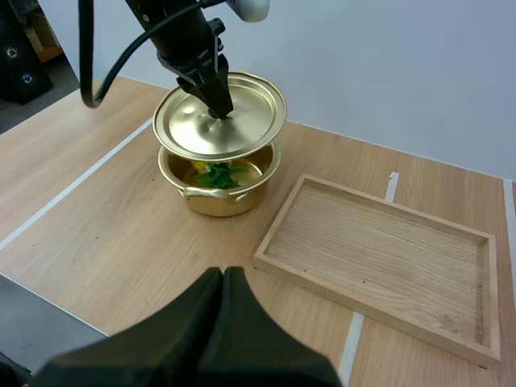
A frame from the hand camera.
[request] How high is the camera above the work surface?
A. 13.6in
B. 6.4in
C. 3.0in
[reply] A.
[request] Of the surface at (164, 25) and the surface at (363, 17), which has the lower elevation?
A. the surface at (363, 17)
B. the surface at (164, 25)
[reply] A.
